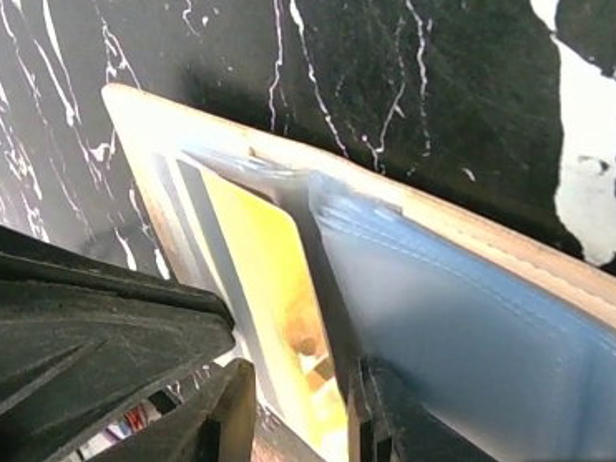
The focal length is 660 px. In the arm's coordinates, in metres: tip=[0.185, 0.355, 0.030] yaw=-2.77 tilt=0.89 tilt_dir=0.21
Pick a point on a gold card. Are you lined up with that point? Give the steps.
Gold card: at (269, 283)
Spot straight below the gripper: (330, 350)
Error right in the image ≈ -0.020 m
Error up in the image ≈ 0.009 m
Image right, in the arm's axes = (cos(yaw), sin(yaw)) = (cos(-2.77), sin(-2.77)) = (-0.932, -0.363)
Image up, in the arm's axes = (-sin(yaw), cos(yaw)) = (0.363, -0.932)
Move = error right * image right + error up * image up = -0.020 * (-0.932, -0.363) + 0.009 * (0.363, -0.932) = (0.022, -0.001) m
New position = tip + move = (0.185, 0.355) + (0.022, -0.001) = (0.207, 0.354) m
Distance to move = sqrt(0.022^2 + (-0.001)^2) = 0.022 m
Lined up (within 0.02 m)? 0.022 >= 0.02, so no
